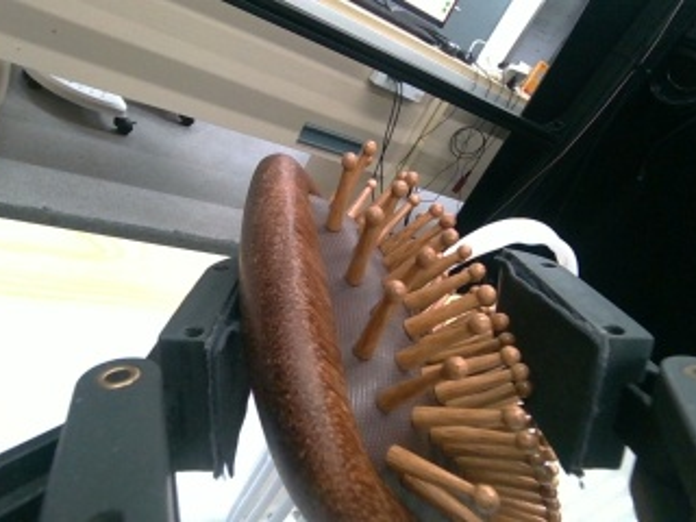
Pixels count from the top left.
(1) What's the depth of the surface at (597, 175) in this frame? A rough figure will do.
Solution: 4 ft
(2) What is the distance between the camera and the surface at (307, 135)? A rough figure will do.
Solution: 5 ft
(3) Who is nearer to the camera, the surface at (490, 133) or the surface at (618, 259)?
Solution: the surface at (618, 259)
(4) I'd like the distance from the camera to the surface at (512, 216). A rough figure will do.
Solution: 4 ft
